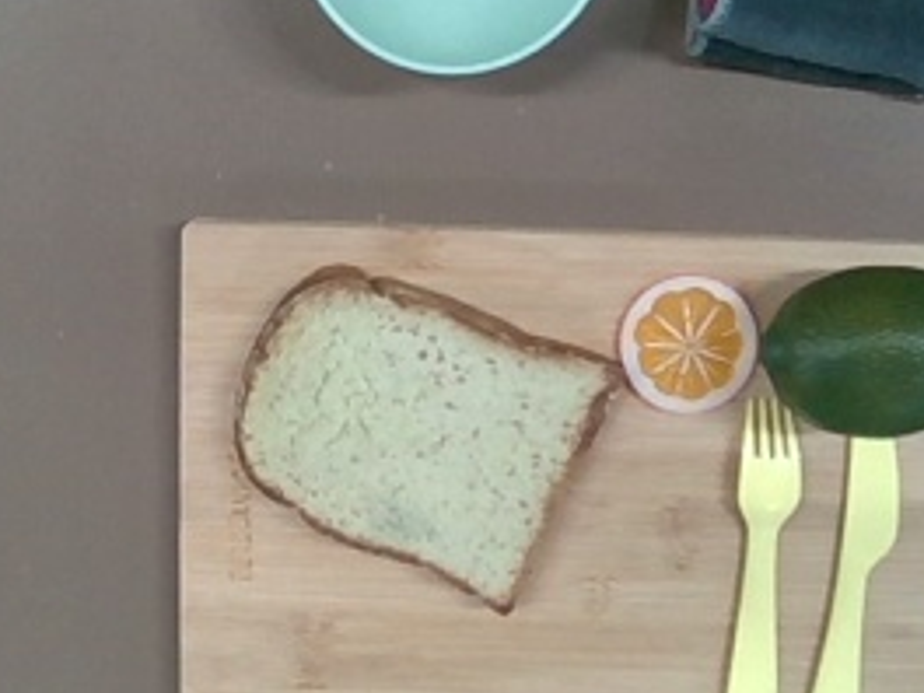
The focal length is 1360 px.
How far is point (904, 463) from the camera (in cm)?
56.5
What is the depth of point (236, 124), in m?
0.569
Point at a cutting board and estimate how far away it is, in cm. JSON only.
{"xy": [323, 649], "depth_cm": 59.1}
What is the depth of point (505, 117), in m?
0.565
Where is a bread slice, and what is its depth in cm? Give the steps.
Pixel: (425, 428)
Edges: (254, 351), (561, 487)
Apparent size = √((561 - 254)² + (487 - 351)²) = 336 px
Real size ≈ 13.9 cm
Depth = focal length · real size / apparent size = 1360 · 13.9 / 336 = 56.3 cm
